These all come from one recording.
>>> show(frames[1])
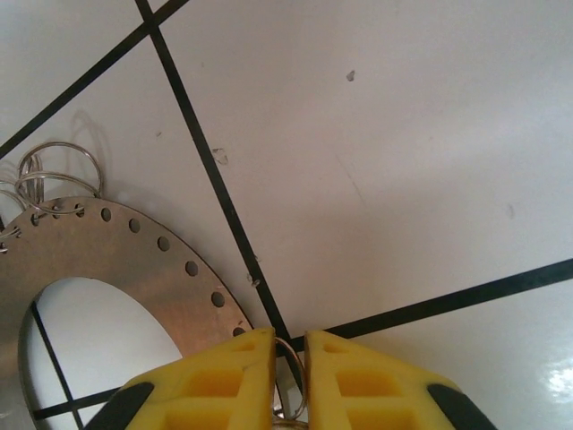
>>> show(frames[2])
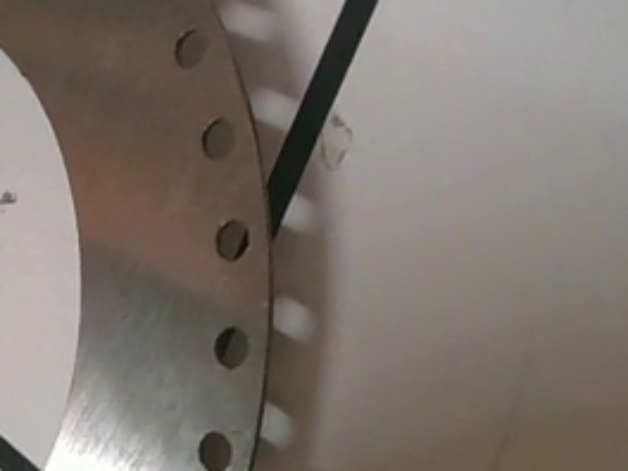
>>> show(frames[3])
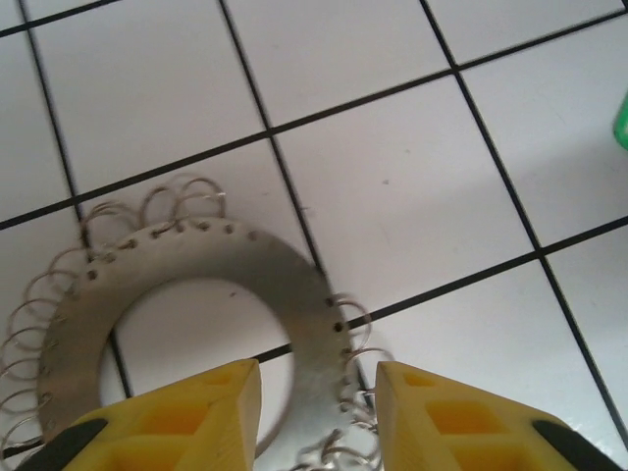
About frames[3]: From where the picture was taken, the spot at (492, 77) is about 19.5 cm away.
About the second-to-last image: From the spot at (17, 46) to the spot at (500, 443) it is 8.2 cm.
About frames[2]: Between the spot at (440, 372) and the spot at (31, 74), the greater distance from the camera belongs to the spot at (31, 74).
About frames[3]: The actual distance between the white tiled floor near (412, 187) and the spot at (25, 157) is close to 19.1 cm.
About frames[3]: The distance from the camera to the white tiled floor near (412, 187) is 18.6 cm.
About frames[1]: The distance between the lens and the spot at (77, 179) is 11.8 cm.
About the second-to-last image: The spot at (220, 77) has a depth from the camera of 10.8 cm.
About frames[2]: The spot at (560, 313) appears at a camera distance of 9.1 cm.
